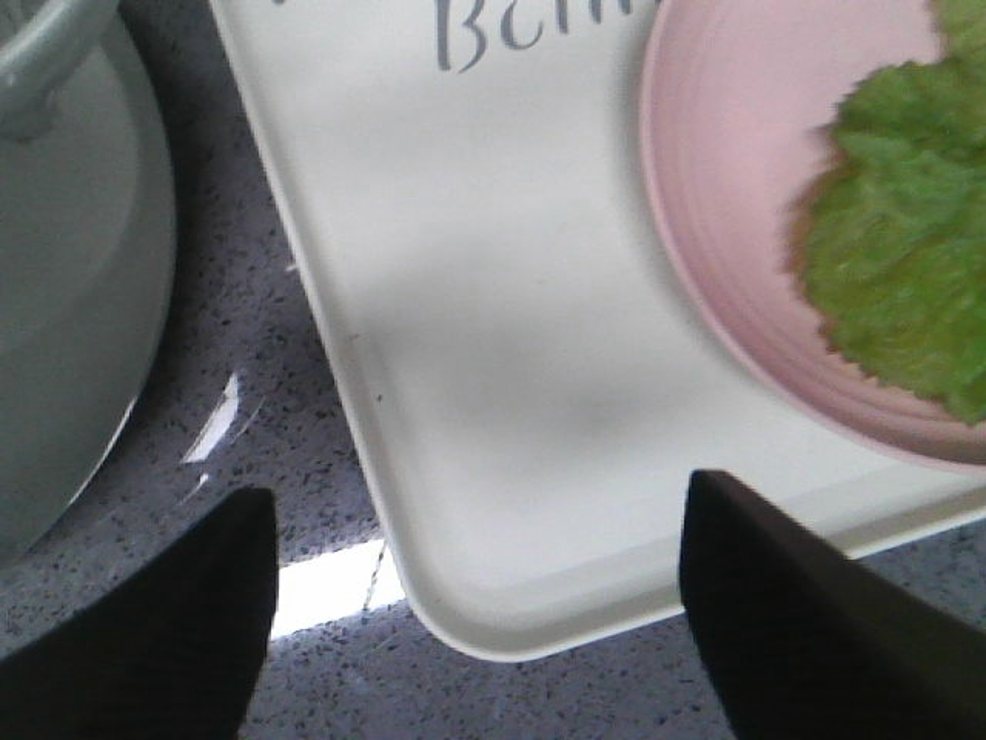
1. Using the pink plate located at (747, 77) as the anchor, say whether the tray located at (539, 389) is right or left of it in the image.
left
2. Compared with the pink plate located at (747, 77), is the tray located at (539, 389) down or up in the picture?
down
